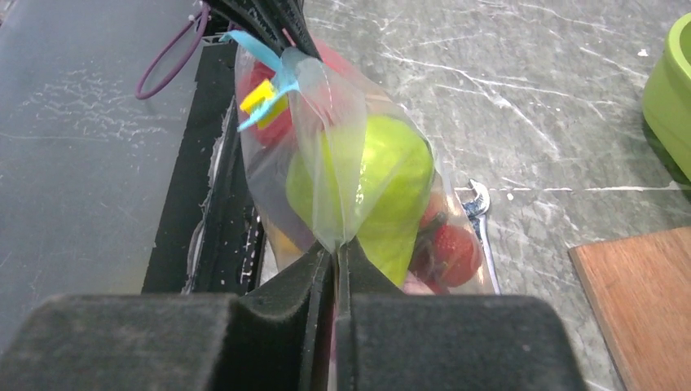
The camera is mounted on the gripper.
Q1. Suppose a sound pulse were emitted from the camera. Which would it hit sooner, the green pear at (394, 147) or the wrench at (476, 208)?
1) the wrench
2) the green pear
A1. 2

Q2. If I widen the canvas only on the side opposite where the wrench at (476, 208) lies relative to the gripper, do I extend the right or left edge?
1) left
2) right
A2. 1

Q3. If the wrench at (476, 208) were moved farther out on its current side of the gripper, which way would it go in the image, left or right?
1) right
2) left
A3. 1

Q4. Would the wrench at (476, 208) lead if the wrench at (476, 208) and the green pear at (394, 147) got reeled in toward the camera together?
1) no
2) yes
A4. 1

